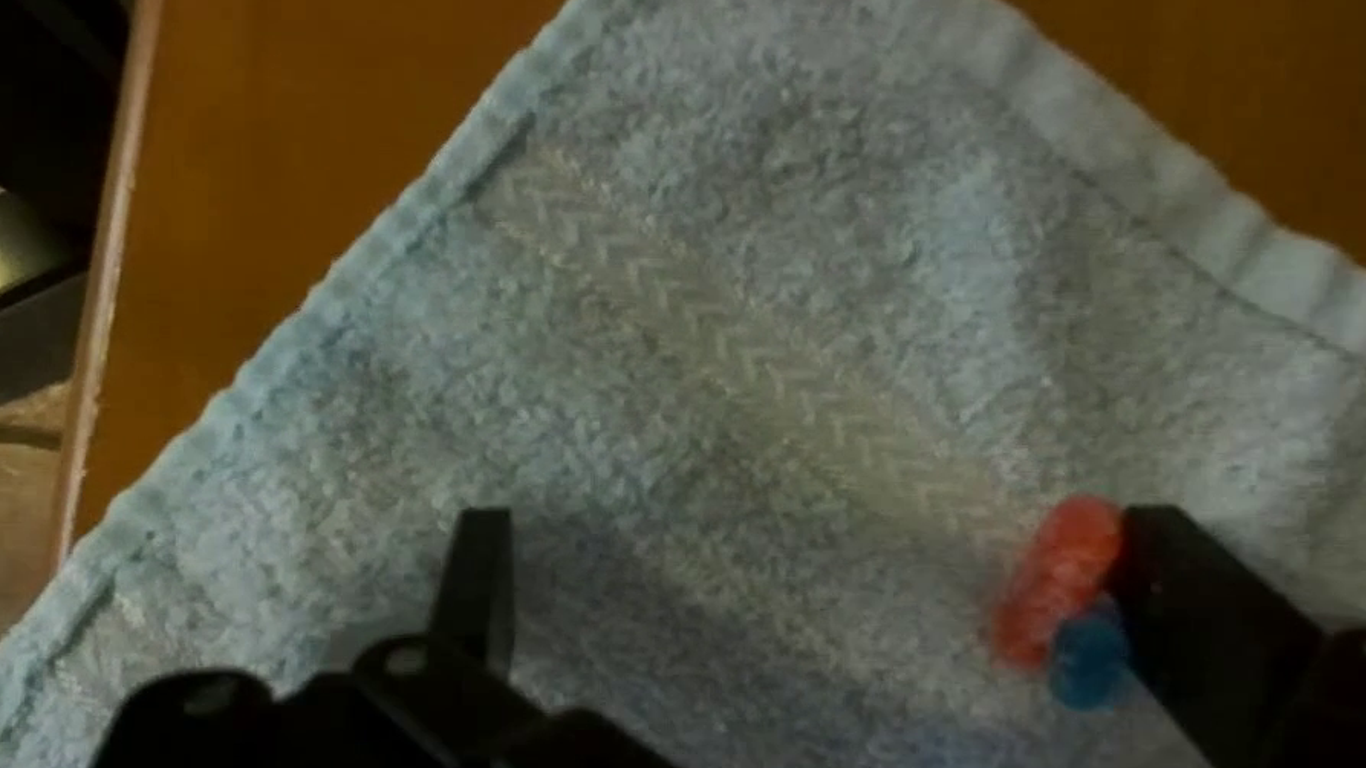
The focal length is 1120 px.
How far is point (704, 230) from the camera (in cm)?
16.9
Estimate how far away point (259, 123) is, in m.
0.167
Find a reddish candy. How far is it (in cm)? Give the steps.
Location: (1079, 539)
Edge pixels: (1010, 665), (1102, 500)
Size in the image = √((1102 − 1010)² + (665 − 500)²) = 189 px
Real size ≈ 2.8 cm
Distance = focal length × real size ÷ size in the image = 1120 × 2.8 ÷ 189 = 16.6 cm
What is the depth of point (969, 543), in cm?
17.3
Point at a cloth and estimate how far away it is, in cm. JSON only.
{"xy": [806, 289], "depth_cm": 17.1}
